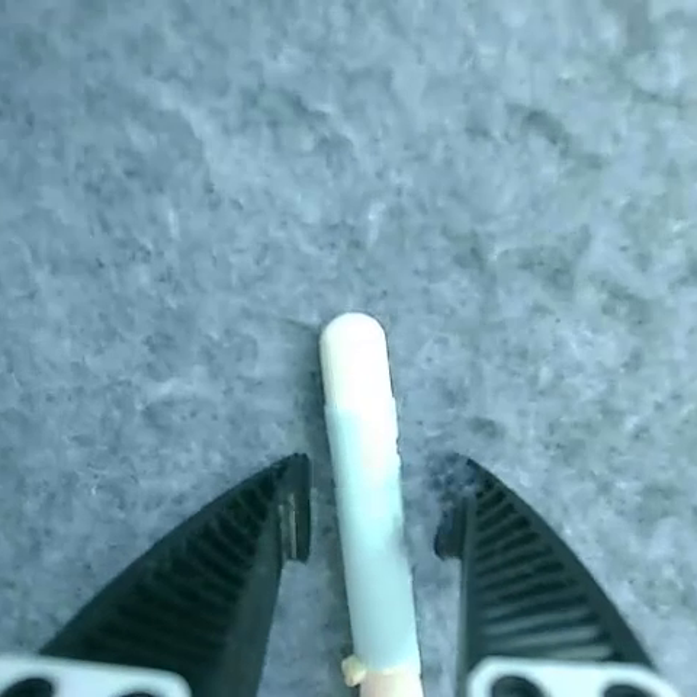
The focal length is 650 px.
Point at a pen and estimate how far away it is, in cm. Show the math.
Position in the image: (362, 420)
Edge pixels: (337, 508), (401, 503)
Apparent size = √((401 − 337)² + (508 − 503)²) = 64 px
True size ≈ 1.1 cm
Distance from the camera = focal length × true size / apparent size = 650 × 1.1 / 64 = 11.2 cm
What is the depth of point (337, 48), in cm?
10.6
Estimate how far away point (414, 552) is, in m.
0.124
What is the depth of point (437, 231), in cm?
11.2
